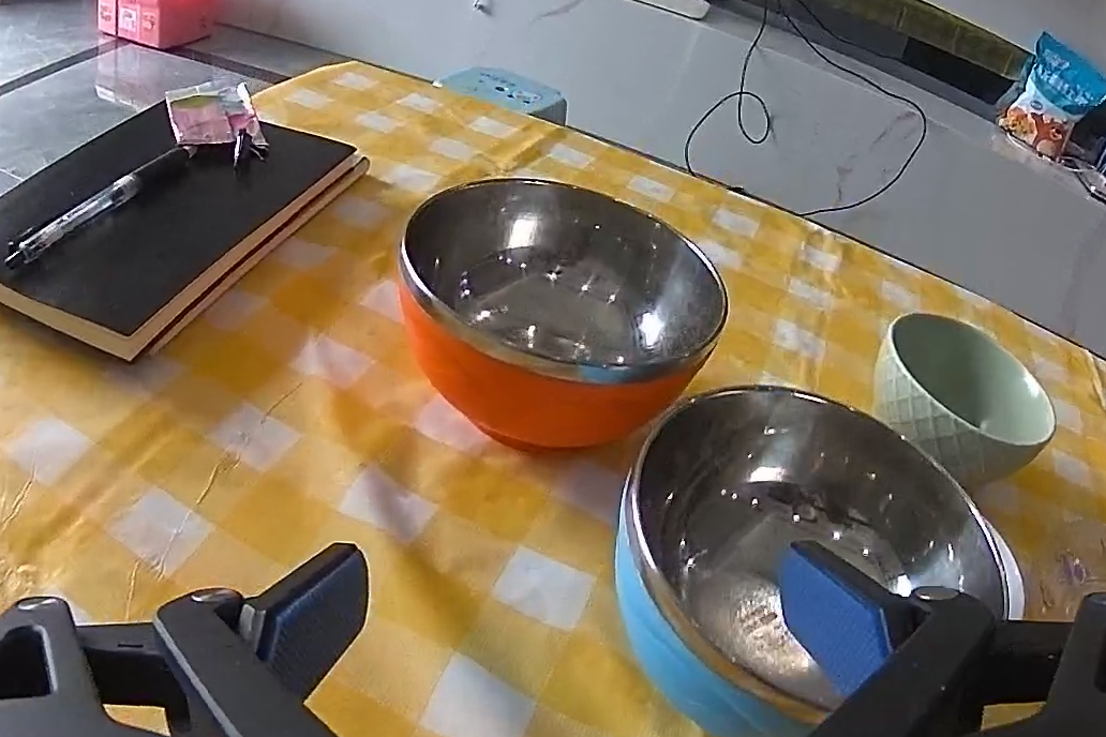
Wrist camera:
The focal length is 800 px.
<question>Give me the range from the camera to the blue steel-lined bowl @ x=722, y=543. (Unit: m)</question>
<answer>0.251 m.</answer>
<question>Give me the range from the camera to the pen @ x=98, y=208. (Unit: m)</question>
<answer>0.329 m.</answer>
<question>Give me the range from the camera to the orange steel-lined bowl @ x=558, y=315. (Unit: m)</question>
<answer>0.330 m.</answer>
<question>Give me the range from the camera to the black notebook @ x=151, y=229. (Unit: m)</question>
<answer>0.334 m.</answer>
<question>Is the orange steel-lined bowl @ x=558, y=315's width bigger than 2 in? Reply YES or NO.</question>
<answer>YES.</answer>
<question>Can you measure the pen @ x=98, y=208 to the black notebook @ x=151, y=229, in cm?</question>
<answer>3.2 cm.</answer>
